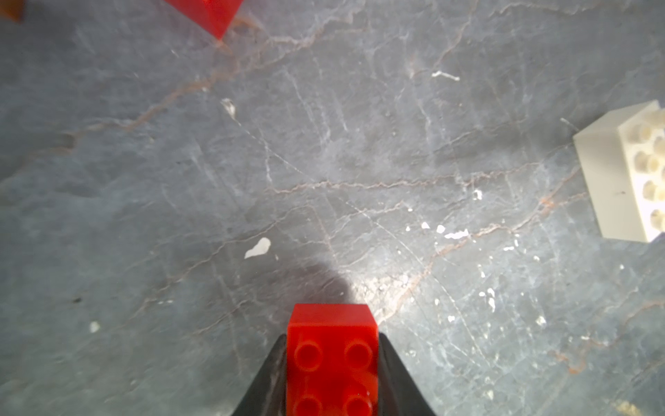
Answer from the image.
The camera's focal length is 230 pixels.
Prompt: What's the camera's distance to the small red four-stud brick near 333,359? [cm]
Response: I'd estimate 7.7 cm.

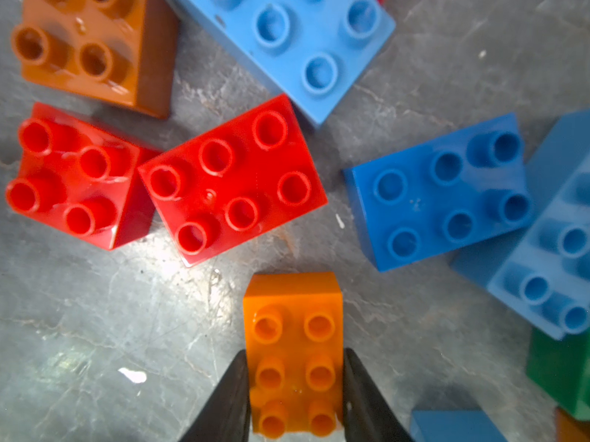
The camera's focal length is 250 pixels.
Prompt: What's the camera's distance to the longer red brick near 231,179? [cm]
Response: I'd estimate 7.3 cm.

